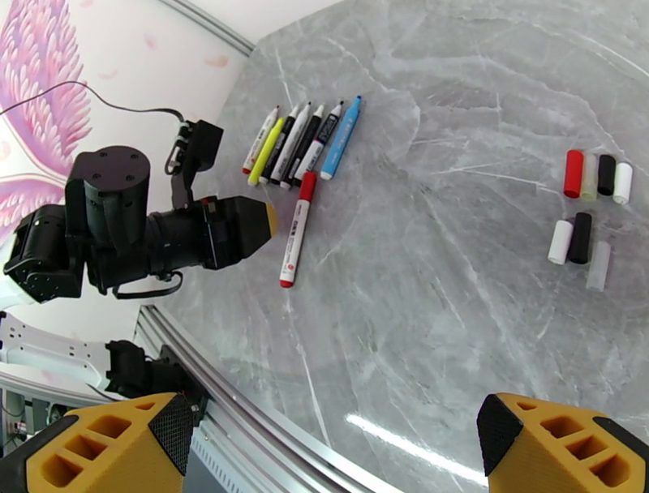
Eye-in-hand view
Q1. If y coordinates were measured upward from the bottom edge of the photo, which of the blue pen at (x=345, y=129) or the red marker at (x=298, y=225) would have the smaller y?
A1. the red marker

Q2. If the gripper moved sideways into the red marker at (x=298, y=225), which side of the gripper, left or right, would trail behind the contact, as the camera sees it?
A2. right

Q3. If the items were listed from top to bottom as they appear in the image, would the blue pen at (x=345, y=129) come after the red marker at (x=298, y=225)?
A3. no

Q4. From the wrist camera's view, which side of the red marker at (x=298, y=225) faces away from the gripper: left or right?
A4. left

